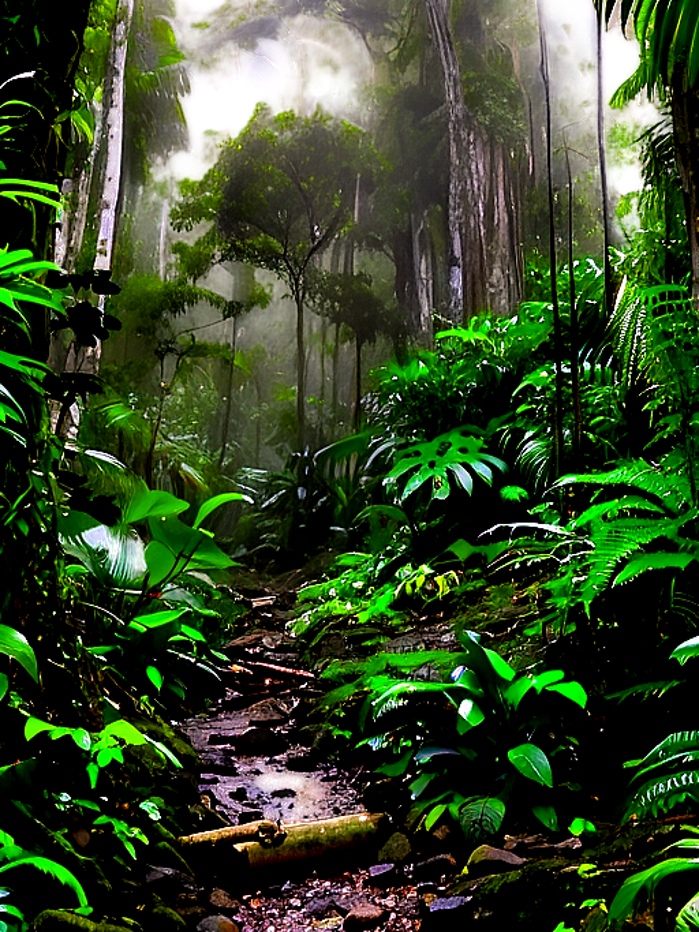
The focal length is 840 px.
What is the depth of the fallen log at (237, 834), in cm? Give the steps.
Edges: (179, 837), (284, 832)
True span: about 31.2 cm
Span in pixels = sqrt((284 - 179)^2 + (837 - 832)^2) = 105 px
Depth = focal length * true span / span in pixels = 840 * 31.2 / 105 = 249.6 cm
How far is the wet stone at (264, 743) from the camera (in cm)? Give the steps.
Edges: (233, 741), (287, 741)
True span: about 23.2 cm
Span in pixels = 287 - 233 = 54 px
Depth = focal length * true span / span in pixels = 840 * 23.2 / 54 = 360.9 cm
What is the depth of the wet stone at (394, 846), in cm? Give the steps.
Edges: (377, 851), (411, 851)
True span: about 10.3 cm
Span in pixels = 411 - 377 = 34 px
Depth = focal length * true span / span in pixels = 840 * 10.3 / 34 = 254.5 cm
